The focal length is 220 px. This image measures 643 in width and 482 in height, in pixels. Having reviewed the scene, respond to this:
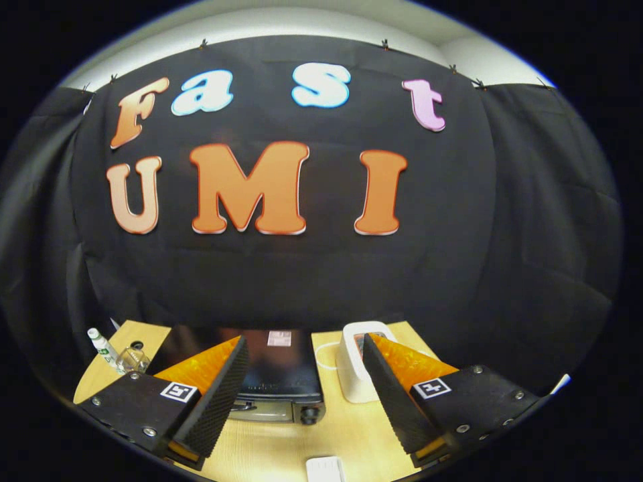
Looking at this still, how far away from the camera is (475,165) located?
2.226ft

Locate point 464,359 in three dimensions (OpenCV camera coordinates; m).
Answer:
(0.813, 0.723, 0.839)

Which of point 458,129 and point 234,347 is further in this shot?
point 458,129

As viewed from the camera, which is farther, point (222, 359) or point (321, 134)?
point (321, 134)

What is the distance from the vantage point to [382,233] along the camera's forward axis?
0.671 meters

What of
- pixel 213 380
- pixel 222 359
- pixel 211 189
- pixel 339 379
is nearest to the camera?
pixel 213 380

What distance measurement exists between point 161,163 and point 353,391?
0.850 metres

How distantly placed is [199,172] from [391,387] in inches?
25.59

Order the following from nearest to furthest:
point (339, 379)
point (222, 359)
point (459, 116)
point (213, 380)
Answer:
point (213, 380) < point (222, 359) < point (339, 379) < point (459, 116)

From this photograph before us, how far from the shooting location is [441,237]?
2.355ft

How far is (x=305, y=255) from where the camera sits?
642 millimetres

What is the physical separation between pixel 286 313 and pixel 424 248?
1.782 ft

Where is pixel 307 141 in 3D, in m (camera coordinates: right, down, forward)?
(-0.035, -0.319, 0.555)

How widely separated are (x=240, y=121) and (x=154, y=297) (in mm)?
768

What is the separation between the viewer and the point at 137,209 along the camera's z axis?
523mm

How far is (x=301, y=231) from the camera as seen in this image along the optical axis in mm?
616

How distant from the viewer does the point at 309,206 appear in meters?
0.600

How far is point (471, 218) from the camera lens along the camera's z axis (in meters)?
0.720

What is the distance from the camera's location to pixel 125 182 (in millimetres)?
486

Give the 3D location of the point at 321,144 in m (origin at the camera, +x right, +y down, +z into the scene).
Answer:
(0.004, -0.310, 0.564)

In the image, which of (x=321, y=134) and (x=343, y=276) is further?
(x=343, y=276)

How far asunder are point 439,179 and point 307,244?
528 millimetres

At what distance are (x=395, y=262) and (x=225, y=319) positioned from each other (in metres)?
0.628
